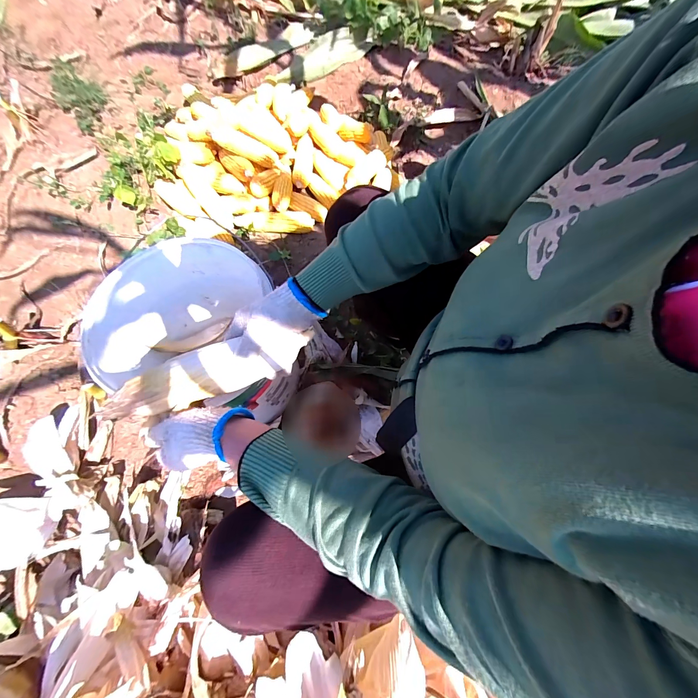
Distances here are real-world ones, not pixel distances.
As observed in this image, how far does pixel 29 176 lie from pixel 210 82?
0.724 m

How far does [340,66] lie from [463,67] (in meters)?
0.457

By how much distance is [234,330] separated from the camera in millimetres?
404

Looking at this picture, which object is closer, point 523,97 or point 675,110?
point 675,110

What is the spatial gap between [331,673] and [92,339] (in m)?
0.620

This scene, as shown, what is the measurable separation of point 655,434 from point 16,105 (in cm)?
165.6

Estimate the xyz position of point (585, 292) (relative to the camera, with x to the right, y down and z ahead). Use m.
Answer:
(0.141, -0.034, 0.187)

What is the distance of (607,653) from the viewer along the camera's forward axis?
4.88 inches

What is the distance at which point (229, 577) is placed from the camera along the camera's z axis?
279mm

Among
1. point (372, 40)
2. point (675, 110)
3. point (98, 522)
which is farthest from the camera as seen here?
point (372, 40)

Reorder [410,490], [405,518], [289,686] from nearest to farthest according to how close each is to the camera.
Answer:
[405,518]
[410,490]
[289,686]

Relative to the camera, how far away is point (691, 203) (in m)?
0.150

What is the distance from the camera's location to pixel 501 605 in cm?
16.6

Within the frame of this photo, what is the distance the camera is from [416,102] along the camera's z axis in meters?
1.101

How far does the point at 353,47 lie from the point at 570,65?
77.2 cm

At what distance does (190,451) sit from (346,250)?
11.21 inches

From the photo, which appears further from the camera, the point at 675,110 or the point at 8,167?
the point at 8,167

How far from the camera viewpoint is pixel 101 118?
1.138 metres

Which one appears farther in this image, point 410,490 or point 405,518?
point 410,490

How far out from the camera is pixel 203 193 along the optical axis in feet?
2.904

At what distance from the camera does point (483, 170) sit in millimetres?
286

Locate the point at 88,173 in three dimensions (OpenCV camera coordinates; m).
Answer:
(-0.820, -0.552, 0.988)

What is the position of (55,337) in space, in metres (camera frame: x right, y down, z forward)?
(-0.822, -0.032, 0.880)
